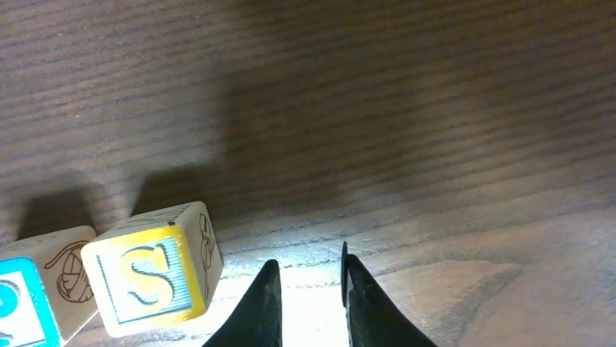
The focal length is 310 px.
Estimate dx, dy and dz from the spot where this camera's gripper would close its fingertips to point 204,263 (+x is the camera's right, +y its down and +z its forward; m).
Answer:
(-0.032, -0.005, 0.006)

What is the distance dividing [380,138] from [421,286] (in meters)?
0.064

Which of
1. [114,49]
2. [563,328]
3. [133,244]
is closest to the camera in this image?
[133,244]

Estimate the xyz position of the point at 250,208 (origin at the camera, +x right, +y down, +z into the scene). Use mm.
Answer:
(-21, 14, 120)

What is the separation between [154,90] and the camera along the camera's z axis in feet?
0.368

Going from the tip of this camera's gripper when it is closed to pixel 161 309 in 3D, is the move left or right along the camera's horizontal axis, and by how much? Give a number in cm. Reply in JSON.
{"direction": "left", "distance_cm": 4.2}

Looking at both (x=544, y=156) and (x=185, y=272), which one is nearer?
(x=185, y=272)

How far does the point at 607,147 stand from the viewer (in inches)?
5.09

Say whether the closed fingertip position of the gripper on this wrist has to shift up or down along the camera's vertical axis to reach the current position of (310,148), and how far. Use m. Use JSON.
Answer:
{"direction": "up", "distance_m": 0.044}

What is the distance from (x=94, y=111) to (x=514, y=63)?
16.0 centimetres

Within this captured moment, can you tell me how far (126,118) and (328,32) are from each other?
0.263 ft

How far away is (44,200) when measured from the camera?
114mm

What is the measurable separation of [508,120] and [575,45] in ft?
0.127

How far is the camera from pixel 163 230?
0.289 ft

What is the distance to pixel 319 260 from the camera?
12.5 centimetres

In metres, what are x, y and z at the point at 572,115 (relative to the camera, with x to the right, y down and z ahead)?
(0.109, -0.023, 0.126)

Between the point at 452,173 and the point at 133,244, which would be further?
the point at 452,173

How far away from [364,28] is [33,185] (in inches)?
5.29

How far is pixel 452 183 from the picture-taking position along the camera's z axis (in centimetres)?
12.6

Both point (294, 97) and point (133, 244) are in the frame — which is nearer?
point (133, 244)

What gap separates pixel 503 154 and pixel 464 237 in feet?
0.122

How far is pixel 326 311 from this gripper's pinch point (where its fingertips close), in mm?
41

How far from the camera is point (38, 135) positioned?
0.363 feet

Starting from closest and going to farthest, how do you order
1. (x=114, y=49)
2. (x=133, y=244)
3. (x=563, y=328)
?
(x=133, y=244) < (x=114, y=49) < (x=563, y=328)

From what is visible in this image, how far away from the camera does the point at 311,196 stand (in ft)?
0.399

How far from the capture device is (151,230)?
88mm

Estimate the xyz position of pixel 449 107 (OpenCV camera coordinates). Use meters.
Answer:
(0.056, -0.025, 0.122)
